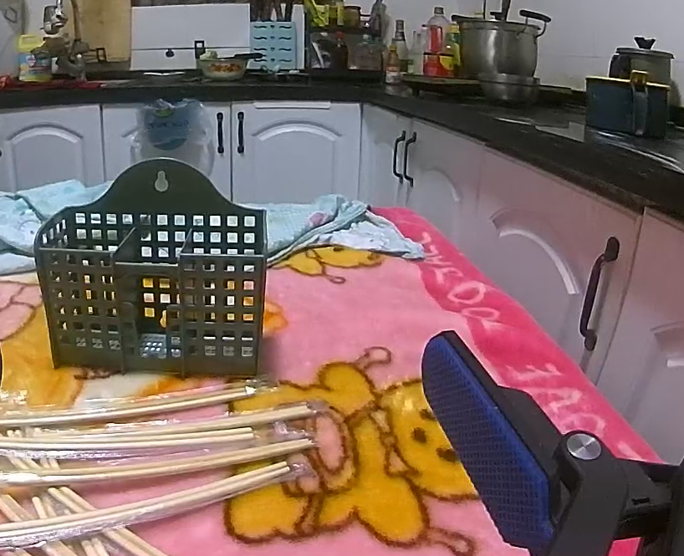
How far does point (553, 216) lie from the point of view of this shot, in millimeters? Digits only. 626
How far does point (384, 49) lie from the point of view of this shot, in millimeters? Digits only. 1877
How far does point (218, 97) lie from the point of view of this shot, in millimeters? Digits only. 1463
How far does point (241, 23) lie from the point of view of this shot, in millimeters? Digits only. 1870
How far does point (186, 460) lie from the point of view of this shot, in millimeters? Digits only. 304
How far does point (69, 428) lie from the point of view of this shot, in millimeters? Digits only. 314
